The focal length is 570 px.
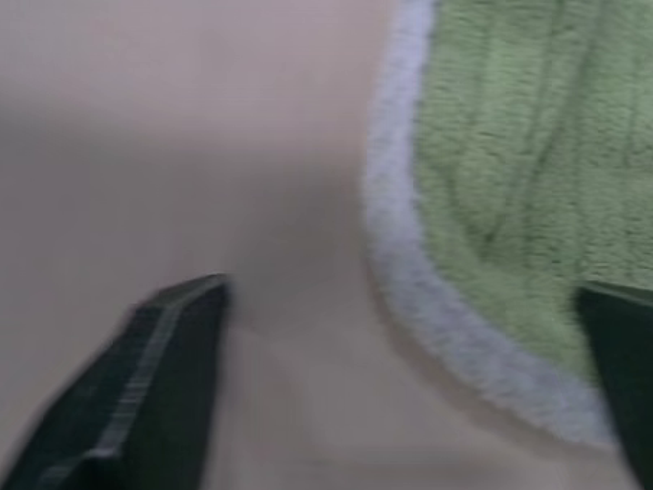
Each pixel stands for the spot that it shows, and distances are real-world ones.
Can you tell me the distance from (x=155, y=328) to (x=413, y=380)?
49 mm

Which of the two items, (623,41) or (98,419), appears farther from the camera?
(623,41)

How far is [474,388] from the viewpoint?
4.07 inches

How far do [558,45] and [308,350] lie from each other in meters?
0.076

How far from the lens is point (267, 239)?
0.104 meters

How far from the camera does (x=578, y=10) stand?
0.110 m

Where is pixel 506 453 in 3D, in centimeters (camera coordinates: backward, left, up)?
(-10.2, -3.2, -3.7)

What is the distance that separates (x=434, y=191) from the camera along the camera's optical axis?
105 millimetres

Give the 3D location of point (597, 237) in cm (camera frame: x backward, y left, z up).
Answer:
(-10.7, -5.2, 0.1)

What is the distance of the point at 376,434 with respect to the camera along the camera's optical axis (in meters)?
0.102

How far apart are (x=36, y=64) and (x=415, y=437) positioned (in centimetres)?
9.4

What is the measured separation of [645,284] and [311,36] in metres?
0.080

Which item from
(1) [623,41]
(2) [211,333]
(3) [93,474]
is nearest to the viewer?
(3) [93,474]

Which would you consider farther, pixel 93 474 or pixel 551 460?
pixel 551 460

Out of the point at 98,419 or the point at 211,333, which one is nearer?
the point at 98,419

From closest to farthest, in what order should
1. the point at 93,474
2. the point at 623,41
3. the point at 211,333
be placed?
1. the point at 93,474
2. the point at 211,333
3. the point at 623,41

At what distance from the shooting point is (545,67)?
0.357 feet

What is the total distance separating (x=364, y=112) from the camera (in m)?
0.107

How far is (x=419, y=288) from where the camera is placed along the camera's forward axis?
10.3 centimetres

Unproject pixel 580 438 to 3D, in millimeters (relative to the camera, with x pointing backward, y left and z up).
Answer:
(-96, -43, -33)

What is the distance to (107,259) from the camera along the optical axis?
10.0 cm

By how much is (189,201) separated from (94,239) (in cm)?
1.7
